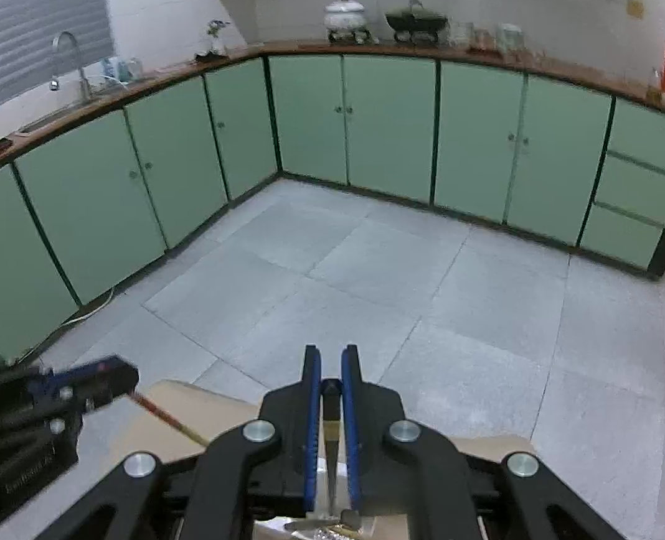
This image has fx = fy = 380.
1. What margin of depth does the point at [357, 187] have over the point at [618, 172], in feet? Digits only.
3.0
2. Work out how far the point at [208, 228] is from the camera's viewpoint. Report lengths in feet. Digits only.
6.3
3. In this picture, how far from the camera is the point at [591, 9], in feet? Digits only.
4.0
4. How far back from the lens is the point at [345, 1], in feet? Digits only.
5.4
